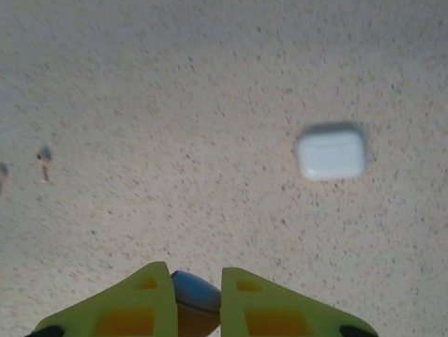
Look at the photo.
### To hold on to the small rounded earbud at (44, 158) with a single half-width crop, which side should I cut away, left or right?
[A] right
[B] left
A

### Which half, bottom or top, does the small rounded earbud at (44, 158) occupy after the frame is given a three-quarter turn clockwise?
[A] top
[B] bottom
B

